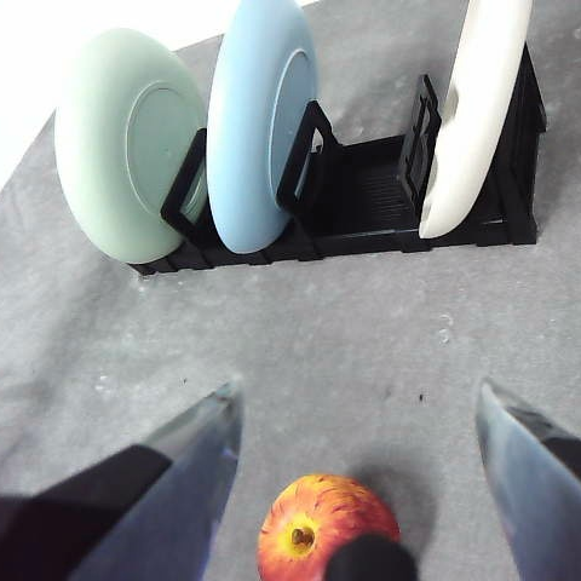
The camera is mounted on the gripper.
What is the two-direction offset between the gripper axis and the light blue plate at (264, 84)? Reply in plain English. The alignment correction needed for the light blue plate at (264, 84) in the tool frame is 0.060 m left and 0.068 m up.
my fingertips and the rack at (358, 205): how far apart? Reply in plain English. The distance separating the rack at (358, 205) from the fingertips is 0.350 m.
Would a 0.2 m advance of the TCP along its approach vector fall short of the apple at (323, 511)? no
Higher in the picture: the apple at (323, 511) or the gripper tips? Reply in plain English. In the picture, the gripper tips appear higher than the apple at (323, 511).
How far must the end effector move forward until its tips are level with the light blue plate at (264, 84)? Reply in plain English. Along the gripper's pointing direction, the light blue plate at (264, 84) lies ahead of the fingertips by 0.251 m.
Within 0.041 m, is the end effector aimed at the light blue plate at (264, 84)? no
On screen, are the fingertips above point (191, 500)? Yes.
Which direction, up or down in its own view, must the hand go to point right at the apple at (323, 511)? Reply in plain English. In the camera picture, the vertical way to aim at the apple at (323, 511) is down.
